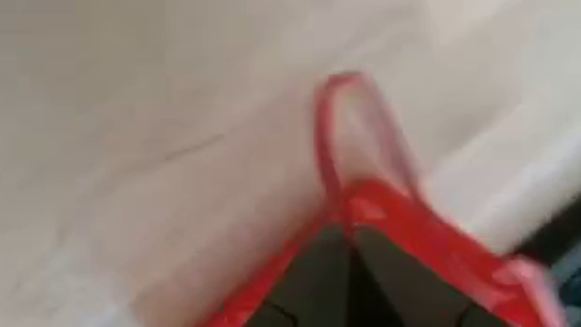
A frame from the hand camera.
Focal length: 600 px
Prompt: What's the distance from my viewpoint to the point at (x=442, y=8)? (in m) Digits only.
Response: 0.155

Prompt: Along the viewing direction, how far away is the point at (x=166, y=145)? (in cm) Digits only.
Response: 13.7

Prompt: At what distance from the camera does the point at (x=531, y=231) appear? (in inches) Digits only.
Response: 11.6

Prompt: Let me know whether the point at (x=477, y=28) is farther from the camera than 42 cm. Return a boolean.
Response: False

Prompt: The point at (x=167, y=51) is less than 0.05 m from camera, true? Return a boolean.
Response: False

